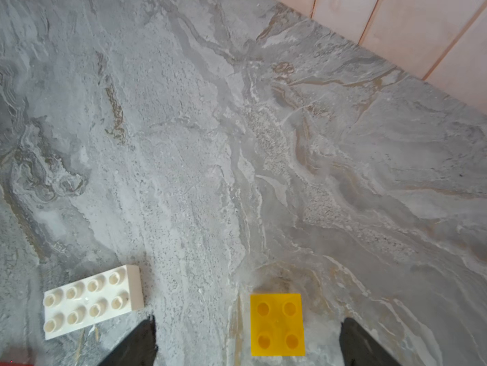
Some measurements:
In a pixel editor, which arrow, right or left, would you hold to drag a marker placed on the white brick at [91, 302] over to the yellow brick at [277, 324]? right
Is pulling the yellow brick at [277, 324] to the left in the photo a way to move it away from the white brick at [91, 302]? no
